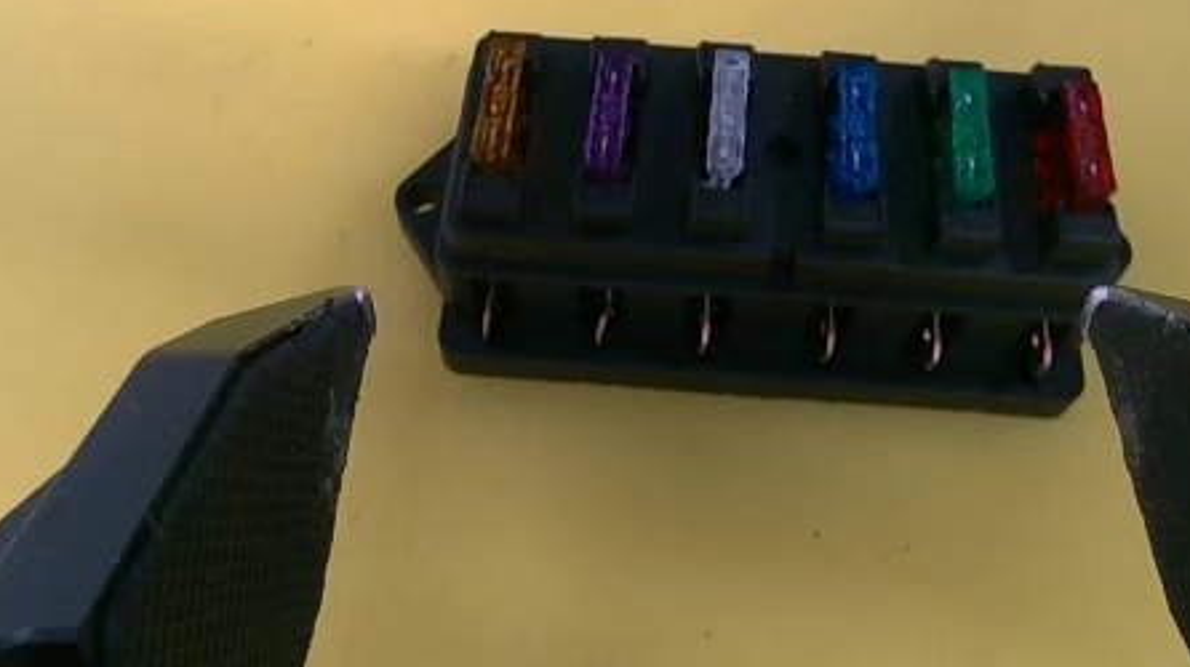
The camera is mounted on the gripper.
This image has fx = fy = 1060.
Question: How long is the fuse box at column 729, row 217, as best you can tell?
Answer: Maybe 4.0 in.

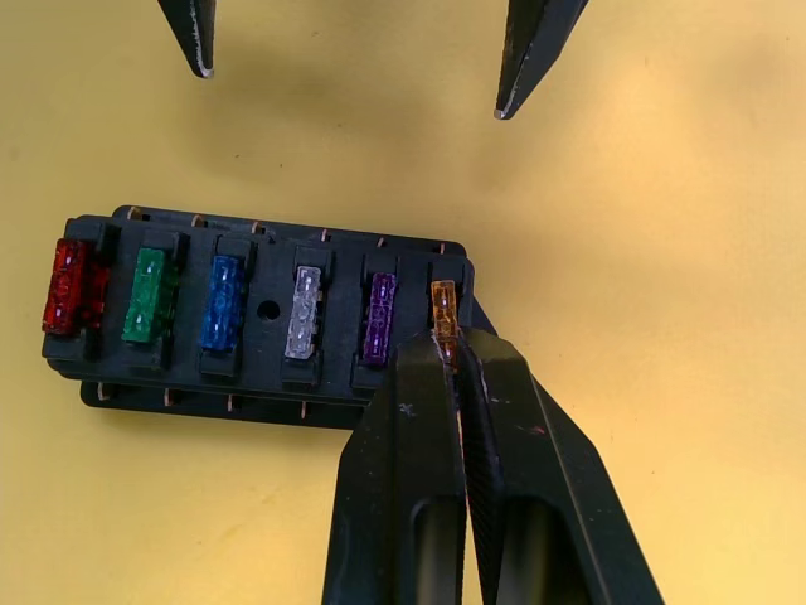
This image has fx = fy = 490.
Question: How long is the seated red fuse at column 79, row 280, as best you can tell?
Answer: Maybe 0.7 in.

